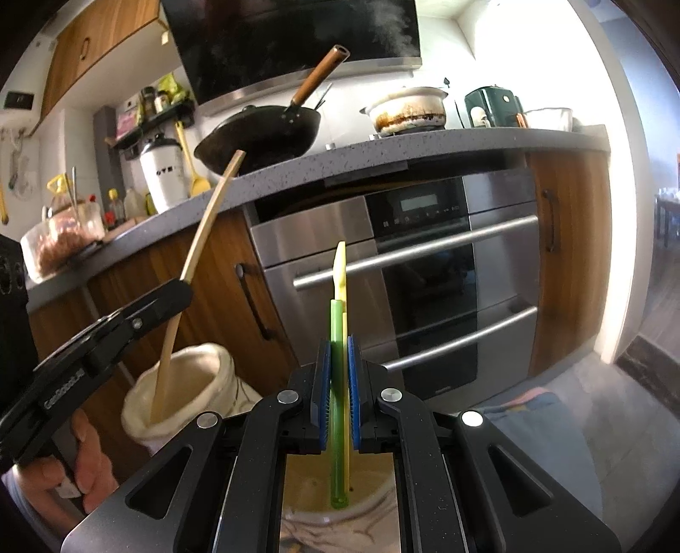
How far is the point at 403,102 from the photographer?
55.8cm

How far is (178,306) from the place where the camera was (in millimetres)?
128

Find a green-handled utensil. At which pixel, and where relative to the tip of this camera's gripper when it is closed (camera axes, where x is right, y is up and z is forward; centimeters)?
(337, 383), offset (-0.2, -0.8, -2.2)

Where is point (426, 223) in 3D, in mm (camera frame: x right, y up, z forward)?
(156, 104, 447)

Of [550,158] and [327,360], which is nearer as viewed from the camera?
[327,360]

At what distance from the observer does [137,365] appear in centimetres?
48.4

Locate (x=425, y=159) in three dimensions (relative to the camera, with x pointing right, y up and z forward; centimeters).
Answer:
(15.1, 21.5, 41.1)

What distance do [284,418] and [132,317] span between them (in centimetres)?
9.5

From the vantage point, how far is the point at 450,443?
63 millimetres

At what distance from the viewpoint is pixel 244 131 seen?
498 mm

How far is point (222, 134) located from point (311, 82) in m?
0.244

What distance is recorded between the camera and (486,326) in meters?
0.526

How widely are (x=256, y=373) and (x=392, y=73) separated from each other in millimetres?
1159

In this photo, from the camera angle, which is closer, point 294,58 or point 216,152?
point 216,152

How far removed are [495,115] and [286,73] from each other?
796 millimetres

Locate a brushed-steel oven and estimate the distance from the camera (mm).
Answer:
[425,277], 474 mm

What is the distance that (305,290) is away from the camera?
0.460 m

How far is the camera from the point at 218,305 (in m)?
0.456

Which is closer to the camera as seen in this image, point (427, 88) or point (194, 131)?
point (427, 88)
